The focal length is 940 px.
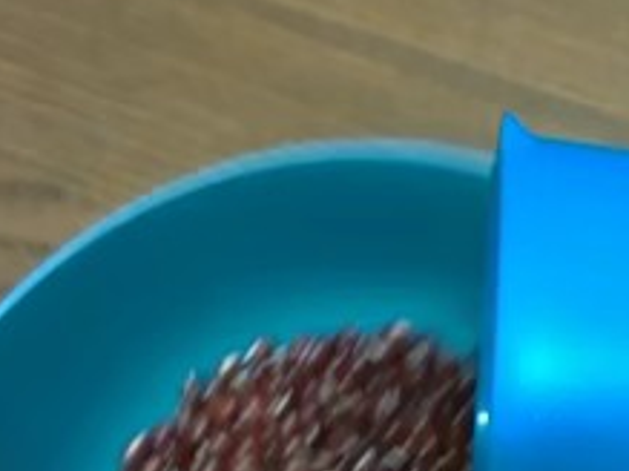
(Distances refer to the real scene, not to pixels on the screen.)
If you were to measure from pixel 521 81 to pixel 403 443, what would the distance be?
15.1 centimetres

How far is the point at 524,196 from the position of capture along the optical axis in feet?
0.37

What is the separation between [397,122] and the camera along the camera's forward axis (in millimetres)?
312

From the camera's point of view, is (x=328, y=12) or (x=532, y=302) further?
(x=328, y=12)

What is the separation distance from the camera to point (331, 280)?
223mm

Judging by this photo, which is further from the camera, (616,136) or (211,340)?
(616,136)

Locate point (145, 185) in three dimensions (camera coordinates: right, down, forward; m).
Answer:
(-0.051, -0.016, 0.313)

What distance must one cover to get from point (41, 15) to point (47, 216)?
0.255 ft

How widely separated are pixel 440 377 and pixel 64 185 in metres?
0.15

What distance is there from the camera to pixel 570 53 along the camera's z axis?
0.32 metres

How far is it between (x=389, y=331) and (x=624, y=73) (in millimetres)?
144

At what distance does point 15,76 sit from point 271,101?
8.5cm

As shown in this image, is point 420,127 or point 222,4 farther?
point 222,4

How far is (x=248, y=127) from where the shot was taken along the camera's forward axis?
318 millimetres

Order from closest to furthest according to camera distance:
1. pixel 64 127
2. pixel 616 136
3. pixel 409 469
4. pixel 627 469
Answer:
pixel 627 469, pixel 409 469, pixel 616 136, pixel 64 127

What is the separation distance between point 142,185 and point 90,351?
0.366 ft

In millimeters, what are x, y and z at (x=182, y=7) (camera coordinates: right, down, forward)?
(-44, -79, 341)

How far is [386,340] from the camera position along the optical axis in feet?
0.75

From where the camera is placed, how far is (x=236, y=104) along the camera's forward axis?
322 mm

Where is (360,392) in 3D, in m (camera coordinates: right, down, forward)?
(0.012, 0.037, 0.223)

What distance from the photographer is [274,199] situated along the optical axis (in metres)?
0.20

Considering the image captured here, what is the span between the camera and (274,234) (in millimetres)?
208

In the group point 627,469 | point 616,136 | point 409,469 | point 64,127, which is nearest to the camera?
point 627,469
